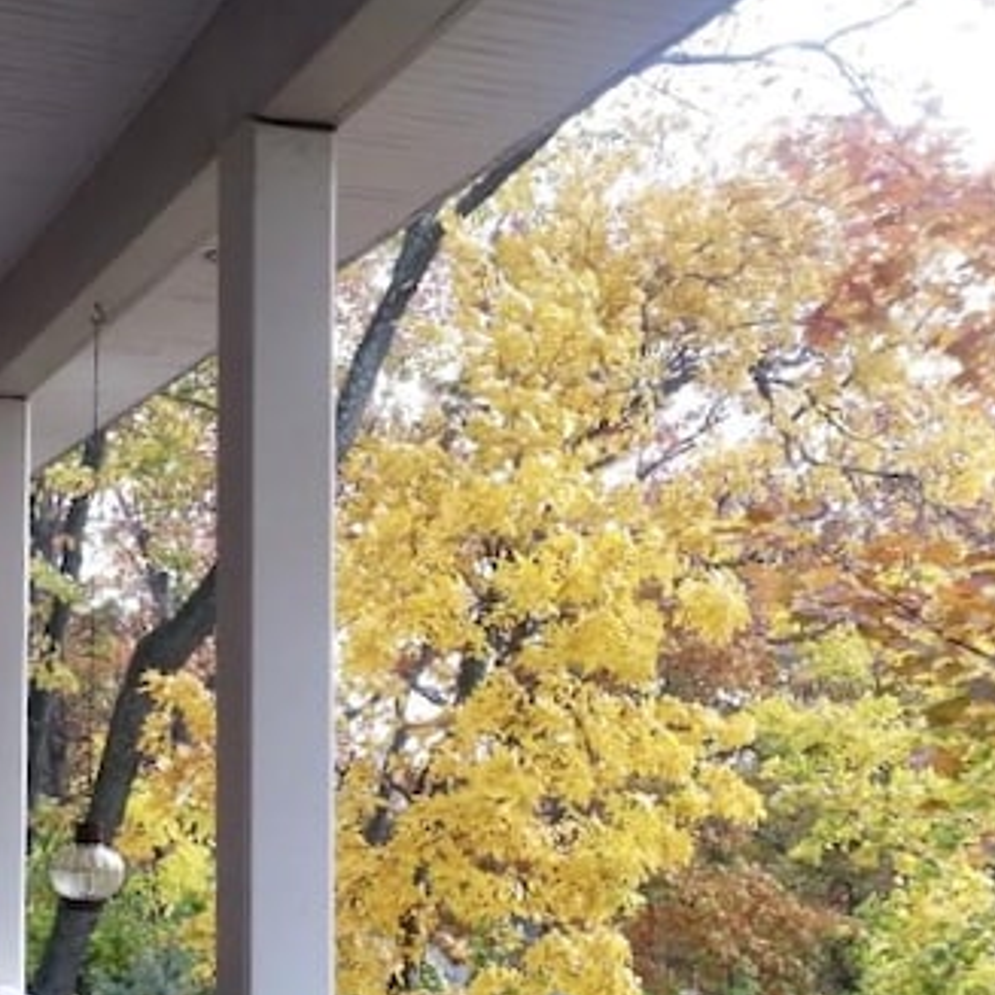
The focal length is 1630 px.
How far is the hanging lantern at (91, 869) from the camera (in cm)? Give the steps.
Opposite edges: (101, 831), (55, 895)
Actual size ≈ 19.9 cm
Apparent size = √((101 − 55)² + (895 − 831)²) = 79 px
Distance = focal length × actual size ÷ apparent size = 1630 × 19.9 ÷ 79 = 410.6 cm
